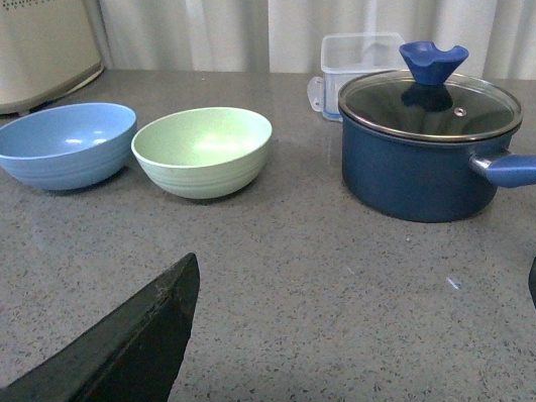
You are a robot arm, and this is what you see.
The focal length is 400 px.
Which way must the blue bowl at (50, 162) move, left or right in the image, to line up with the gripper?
right
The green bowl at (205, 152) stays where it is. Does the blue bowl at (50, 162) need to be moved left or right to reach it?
right
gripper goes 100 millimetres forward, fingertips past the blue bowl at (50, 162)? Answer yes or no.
No
